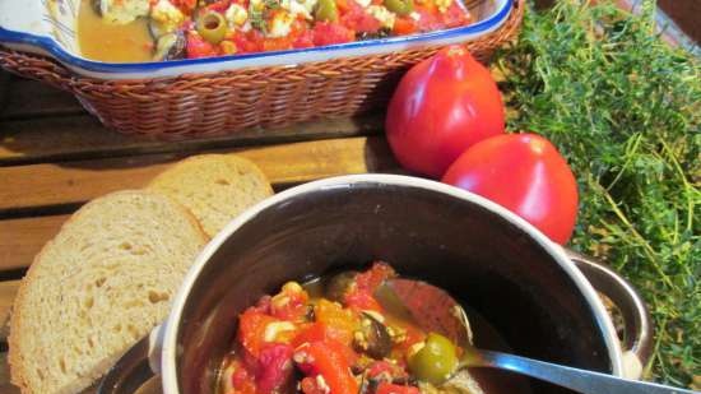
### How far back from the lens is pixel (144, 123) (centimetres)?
57.3 cm

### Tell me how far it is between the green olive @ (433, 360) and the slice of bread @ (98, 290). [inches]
7.2 in

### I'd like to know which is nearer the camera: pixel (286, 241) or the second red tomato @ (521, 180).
pixel (286, 241)

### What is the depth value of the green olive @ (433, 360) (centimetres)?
40.8 cm

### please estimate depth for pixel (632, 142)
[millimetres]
557 mm

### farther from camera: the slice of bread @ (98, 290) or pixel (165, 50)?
pixel (165, 50)

